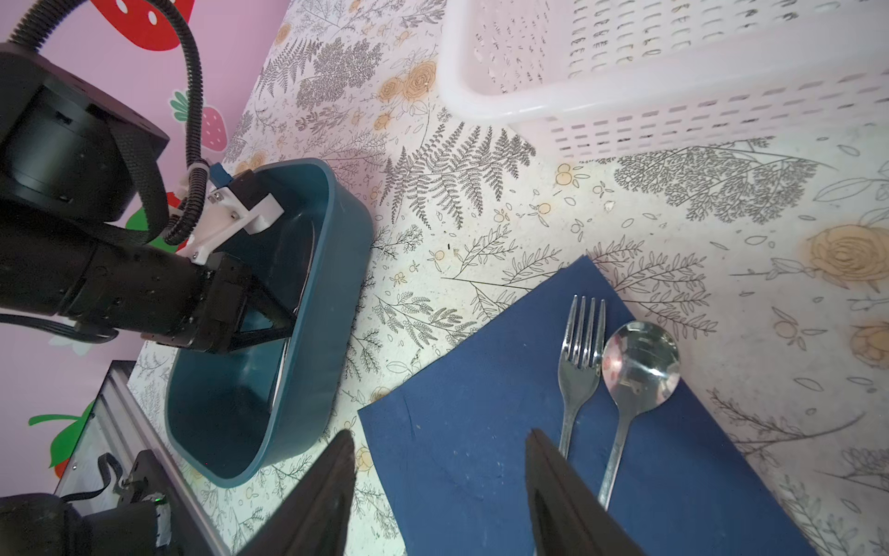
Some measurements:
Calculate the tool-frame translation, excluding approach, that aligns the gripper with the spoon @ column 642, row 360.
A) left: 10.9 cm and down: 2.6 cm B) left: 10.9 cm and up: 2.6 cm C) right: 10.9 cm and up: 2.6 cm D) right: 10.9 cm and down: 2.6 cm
D) right: 10.9 cm and down: 2.6 cm
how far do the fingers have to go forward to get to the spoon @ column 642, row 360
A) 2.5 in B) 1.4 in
A) 2.5 in
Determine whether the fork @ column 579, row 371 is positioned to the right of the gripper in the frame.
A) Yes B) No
A) Yes
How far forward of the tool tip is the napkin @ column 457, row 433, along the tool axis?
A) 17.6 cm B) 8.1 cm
B) 8.1 cm
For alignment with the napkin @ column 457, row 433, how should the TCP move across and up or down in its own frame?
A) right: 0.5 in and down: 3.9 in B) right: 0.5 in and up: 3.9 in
A) right: 0.5 in and down: 3.9 in
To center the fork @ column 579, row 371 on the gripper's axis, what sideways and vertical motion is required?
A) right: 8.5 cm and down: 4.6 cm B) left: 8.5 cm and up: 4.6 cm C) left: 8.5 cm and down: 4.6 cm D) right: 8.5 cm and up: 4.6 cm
A) right: 8.5 cm and down: 4.6 cm
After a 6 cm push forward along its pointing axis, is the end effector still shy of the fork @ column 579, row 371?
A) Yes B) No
A) Yes
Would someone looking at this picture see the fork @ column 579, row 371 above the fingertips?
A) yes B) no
A) yes
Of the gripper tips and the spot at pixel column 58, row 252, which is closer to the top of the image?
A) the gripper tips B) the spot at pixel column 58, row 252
B) the spot at pixel column 58, row 252
